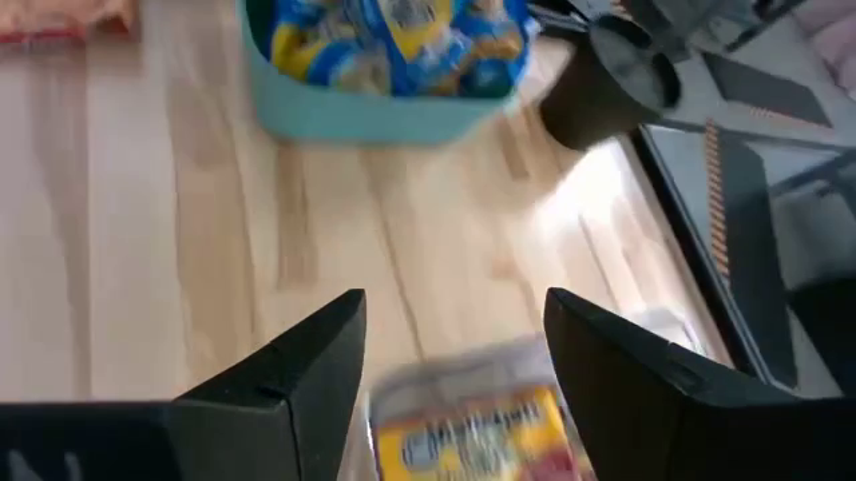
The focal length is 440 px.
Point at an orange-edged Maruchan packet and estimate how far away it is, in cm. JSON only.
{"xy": [495, 440], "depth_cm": 25.5}
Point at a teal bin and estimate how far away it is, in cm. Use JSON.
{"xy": [304, 112], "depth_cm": 27.9}
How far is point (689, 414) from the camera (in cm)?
6.0
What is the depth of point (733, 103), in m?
2.619
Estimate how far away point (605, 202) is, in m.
0.454
